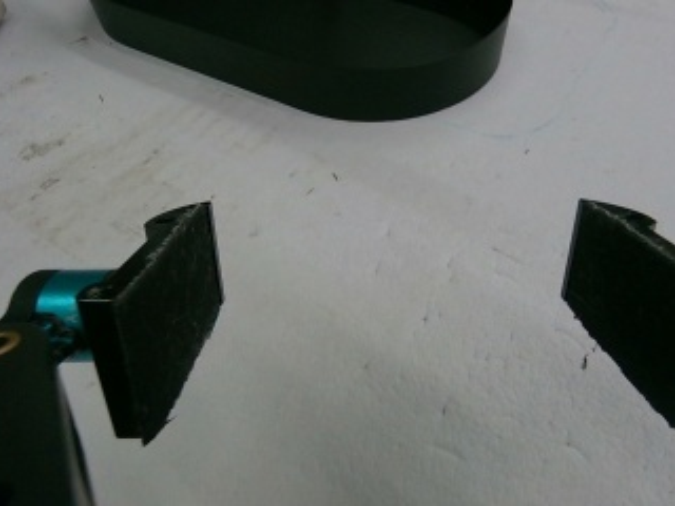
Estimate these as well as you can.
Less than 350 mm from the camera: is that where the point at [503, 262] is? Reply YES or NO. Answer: YES
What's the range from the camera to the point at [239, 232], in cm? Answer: about 19.3 cm
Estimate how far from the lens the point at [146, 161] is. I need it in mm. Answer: about 225 mm
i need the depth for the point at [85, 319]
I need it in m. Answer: about 0.070 m
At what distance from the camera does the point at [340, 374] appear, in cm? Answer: about 15.2 cm
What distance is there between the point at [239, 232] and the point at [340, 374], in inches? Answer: about 3.0 in
